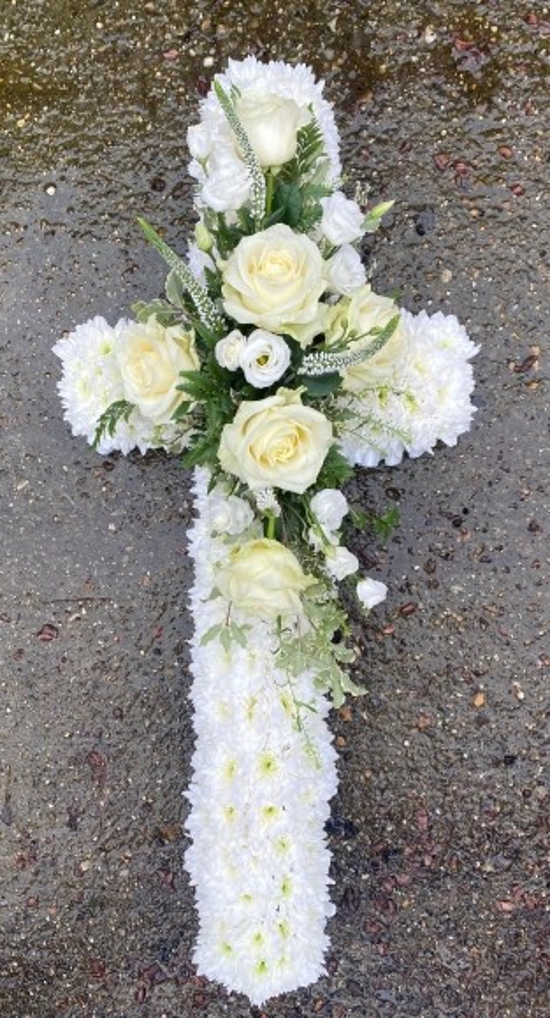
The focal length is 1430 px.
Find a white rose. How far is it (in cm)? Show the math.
Location: (276, 283)
Edge pixels: (250, 236), (310, 341)
Apparent span = sqrt((310 - 250)^2 + (341 - 236)^2) = 121 px
Physical span ≈ 10.6 cm
Distance from the camera = focal length * physical span / apparent span = 1430 * 10.6 / 121 = 125.3 cm
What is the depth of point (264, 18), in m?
1.61
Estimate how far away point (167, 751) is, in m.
1.63
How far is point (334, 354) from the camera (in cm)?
128.7
